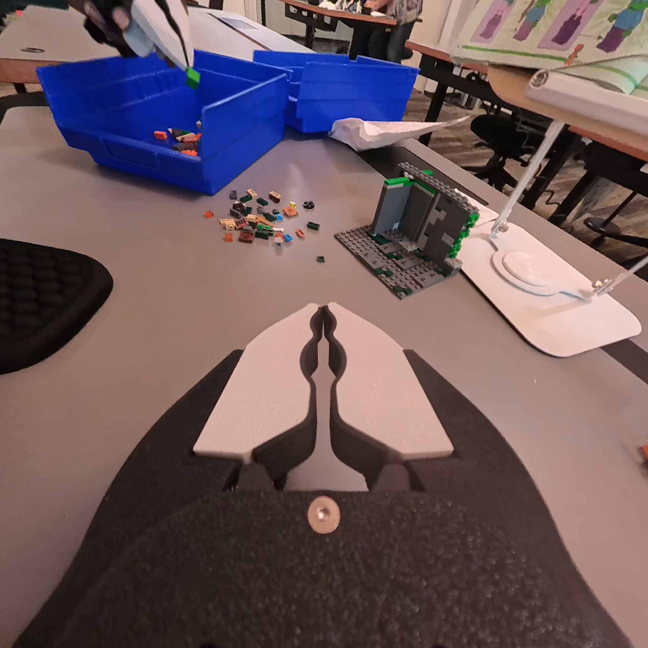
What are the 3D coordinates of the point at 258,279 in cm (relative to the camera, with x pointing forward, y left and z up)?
(28.7, 6.9, 4.7)

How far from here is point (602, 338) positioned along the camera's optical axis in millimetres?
287

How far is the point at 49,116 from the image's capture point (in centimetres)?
47.2

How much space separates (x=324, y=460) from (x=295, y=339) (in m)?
0.121

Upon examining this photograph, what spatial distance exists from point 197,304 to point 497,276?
0.342m

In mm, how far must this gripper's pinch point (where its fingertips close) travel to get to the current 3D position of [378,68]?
615

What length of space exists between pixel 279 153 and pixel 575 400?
0.549 meters

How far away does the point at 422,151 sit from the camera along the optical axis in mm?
597

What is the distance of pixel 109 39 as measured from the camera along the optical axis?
32.0cm

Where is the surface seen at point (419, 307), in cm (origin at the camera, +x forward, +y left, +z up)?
(28.9, -10.1, 1.7)

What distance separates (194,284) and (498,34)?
392mm

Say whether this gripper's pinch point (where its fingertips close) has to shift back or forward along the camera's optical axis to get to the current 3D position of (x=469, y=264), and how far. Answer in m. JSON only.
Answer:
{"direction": "forward", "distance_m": 0.198}

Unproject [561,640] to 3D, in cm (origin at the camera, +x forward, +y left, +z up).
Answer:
(3.7, -3.2, -4.3)

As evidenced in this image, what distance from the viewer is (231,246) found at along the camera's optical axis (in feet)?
1.037

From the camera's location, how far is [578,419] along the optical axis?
8.97 inches

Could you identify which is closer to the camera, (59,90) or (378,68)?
(59,90)

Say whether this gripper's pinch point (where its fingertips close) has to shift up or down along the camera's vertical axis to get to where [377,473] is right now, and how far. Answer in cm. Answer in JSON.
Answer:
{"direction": "down", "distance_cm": 4.7}

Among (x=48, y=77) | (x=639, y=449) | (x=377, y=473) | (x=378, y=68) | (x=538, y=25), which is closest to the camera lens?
(x=377, y=473)

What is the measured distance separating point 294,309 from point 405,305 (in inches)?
4.64

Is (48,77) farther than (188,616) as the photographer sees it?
Yes

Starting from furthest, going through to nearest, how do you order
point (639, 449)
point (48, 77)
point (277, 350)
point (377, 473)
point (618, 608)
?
point (48, 77) > point (639, 449) > point (618, 608) > point (277, 350) > point (377, 473)

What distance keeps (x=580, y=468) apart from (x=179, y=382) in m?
0.307

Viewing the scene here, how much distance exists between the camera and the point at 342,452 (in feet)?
0.245

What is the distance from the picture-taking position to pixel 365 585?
0.042 metres

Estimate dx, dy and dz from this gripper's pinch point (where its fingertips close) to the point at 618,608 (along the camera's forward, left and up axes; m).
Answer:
(0.011, -0.167, -0.170)

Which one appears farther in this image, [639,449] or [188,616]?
[639,449]

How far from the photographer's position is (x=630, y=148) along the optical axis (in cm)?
102.2
